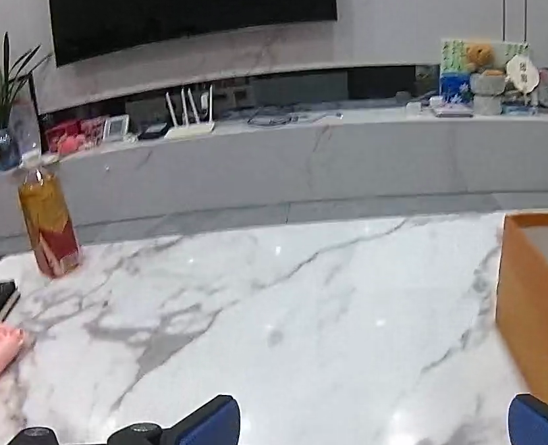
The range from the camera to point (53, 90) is 2.14 m.
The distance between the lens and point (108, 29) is 1.91 m.
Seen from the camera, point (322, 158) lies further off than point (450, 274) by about 1.35 m.
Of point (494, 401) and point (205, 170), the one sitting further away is point (205, 170).
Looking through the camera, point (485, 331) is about 0.45 m away.
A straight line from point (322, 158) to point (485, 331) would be 1.50 m long.
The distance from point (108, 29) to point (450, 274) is 1.87 m.
